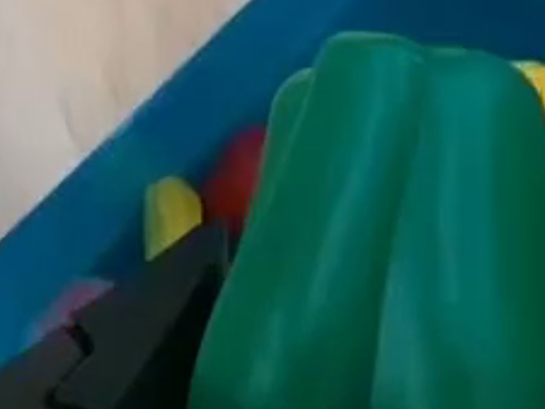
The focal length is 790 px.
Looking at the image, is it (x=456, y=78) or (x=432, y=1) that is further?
(x=432, y=1)

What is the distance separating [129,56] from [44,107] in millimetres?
26

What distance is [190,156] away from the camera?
0.592 feet

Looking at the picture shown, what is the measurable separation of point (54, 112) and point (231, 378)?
0.498ft

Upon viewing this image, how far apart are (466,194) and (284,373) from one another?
2.4 centimetres

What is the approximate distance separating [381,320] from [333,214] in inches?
0.42

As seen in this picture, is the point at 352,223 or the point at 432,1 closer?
the point at 352,223

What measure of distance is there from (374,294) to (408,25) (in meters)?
0.159

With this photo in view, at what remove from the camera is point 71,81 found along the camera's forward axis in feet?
0.682

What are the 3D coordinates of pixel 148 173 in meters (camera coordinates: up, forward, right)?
(0.007, 0.173, -0.027)

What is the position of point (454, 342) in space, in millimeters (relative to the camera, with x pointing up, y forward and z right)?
(-12, 68, 15)

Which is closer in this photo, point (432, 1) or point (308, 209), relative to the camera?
point (308, 209)

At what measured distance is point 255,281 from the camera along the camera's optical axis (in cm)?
7.3

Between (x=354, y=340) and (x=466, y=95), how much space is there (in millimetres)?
28

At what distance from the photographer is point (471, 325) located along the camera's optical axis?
6.8cm

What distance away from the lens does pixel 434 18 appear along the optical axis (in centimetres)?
21.8

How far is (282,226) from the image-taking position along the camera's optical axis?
0.246 feet

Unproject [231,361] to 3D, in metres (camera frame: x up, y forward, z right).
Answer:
(-0.014, 0.070, -0.004)

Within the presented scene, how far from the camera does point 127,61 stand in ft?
0.692

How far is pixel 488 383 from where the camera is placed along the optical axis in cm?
6.6

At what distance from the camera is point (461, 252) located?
2.81 inches
